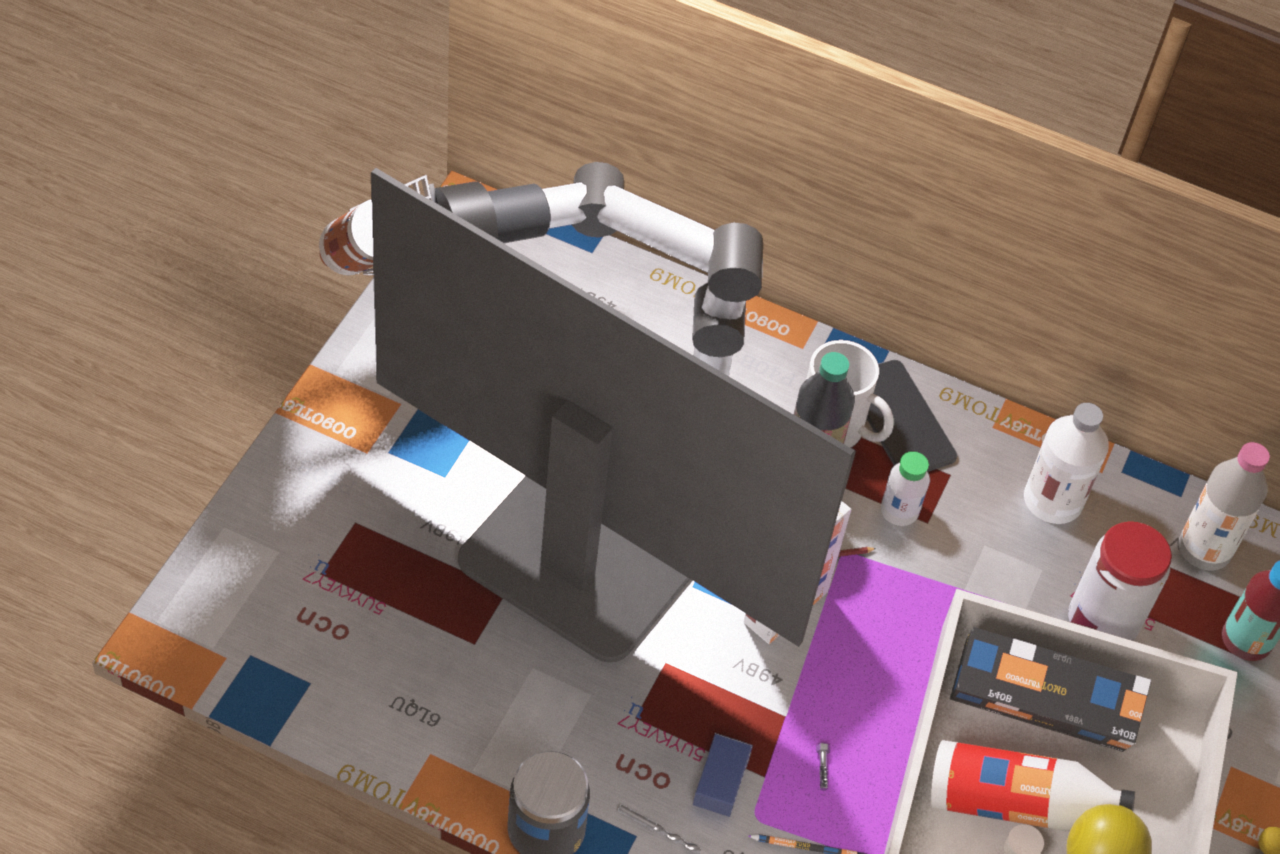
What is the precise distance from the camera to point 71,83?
398.1 cm

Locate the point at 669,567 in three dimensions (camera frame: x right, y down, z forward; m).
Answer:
(0.032, 0.152, 2.365)

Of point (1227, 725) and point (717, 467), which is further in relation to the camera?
point (1227, 725)

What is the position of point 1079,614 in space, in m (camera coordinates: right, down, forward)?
(0.470, 0.201, 2.340)

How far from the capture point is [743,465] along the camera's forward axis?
2045mm

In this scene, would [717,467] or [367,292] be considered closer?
[717,467]

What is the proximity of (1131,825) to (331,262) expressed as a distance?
38.72 inches

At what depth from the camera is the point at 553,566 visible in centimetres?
233.9

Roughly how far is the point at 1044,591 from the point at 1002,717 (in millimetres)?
173

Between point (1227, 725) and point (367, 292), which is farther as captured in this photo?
point (367, 292)

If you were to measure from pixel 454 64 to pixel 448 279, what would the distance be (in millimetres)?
510

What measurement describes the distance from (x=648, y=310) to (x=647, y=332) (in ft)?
1.933

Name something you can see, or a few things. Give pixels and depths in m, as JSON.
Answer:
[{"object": "phone", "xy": [908, 419], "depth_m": 2.511}]

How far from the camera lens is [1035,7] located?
169.60 inches

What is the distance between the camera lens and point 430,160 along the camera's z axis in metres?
3.941

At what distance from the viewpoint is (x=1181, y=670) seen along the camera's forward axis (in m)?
2.278

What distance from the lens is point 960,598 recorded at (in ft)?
7.522

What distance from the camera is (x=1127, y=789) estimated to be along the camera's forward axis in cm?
225.7
